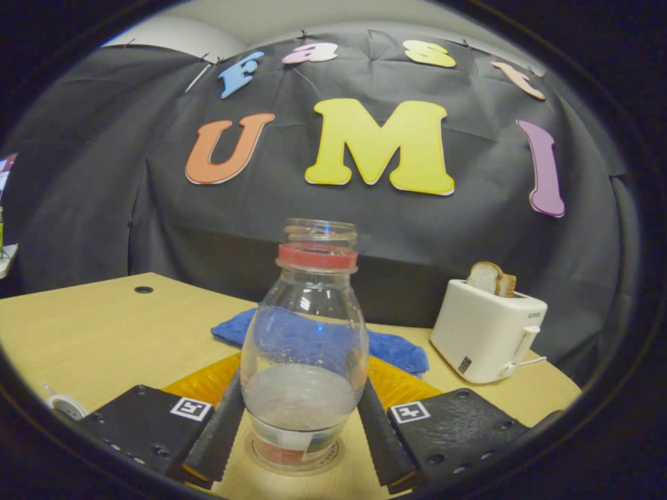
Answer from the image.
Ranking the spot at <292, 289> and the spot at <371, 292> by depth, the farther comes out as the spot at <371, 292>.
